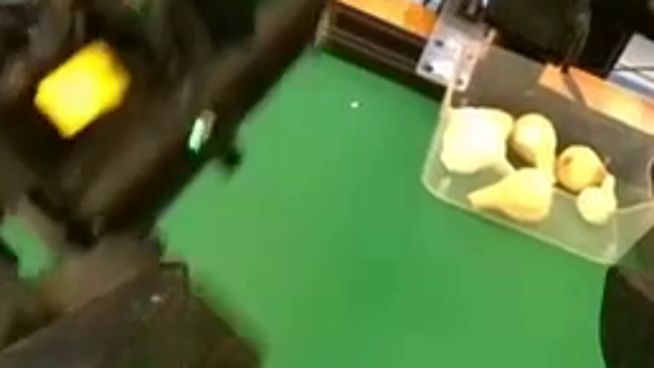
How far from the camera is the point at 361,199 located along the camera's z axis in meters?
0.64

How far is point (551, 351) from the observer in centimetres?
58.4

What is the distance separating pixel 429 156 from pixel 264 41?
450 millimetres

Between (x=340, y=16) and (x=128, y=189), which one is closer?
(x=128, y=189)

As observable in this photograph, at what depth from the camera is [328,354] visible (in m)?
0.53

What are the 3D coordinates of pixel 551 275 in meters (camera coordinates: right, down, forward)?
(0.175, 0.071, 0.642)

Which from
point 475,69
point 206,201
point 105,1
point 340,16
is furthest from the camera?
point 340,16

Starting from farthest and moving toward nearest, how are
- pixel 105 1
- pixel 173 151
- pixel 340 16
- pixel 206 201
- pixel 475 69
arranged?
1. pixel 340 16
2. pixel 475 69
3. pixel 206 201
4. pixel 173 151
5. pixel 105 1

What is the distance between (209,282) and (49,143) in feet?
1.04

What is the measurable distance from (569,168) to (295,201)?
0.24 m

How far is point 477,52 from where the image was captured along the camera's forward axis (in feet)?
2.34

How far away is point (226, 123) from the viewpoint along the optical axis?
0.25 metres

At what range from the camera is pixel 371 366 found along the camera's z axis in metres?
0.53

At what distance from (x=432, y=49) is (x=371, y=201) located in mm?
222

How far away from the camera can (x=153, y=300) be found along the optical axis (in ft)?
0.30

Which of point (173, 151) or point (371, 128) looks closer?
point (173, 151)

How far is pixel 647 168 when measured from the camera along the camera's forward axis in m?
0.69

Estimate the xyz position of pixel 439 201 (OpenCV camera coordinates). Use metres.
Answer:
(0.091, 0.014, 0.667)

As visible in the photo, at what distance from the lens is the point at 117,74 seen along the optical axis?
233 millimetres

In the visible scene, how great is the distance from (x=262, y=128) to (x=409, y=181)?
0.419 feet

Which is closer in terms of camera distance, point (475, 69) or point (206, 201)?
point (206, 201)

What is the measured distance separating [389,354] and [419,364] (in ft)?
0.07

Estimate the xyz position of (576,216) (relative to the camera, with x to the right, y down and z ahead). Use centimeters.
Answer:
(20.3, 2.6, 66.7)
